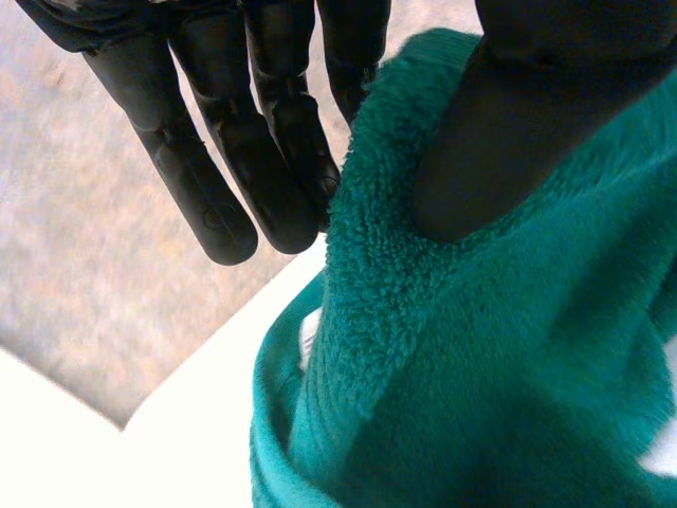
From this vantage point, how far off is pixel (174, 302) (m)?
0.649 m
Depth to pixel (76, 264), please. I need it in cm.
59.5 cm
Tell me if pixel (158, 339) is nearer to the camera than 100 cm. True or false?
true
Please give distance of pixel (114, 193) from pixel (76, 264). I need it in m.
0.117 m
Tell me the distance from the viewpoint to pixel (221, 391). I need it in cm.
51.6 cm
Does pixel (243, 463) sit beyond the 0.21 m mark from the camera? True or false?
true
